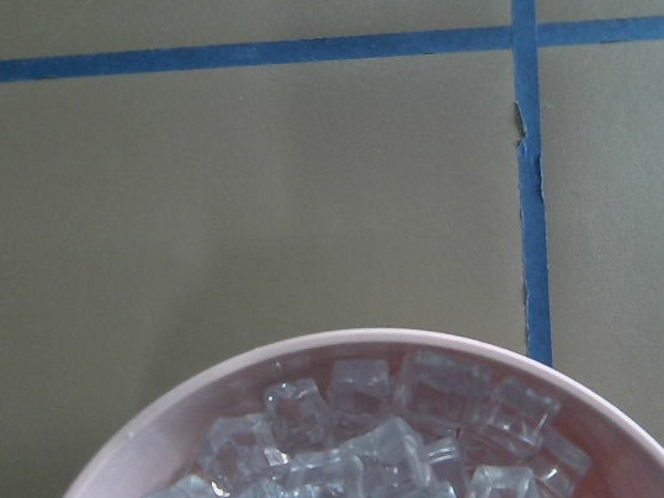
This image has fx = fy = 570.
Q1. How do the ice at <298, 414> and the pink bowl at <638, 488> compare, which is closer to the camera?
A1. the pink bowl

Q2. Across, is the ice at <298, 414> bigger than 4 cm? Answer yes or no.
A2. no

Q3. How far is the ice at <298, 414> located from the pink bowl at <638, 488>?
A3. 11.3 cm

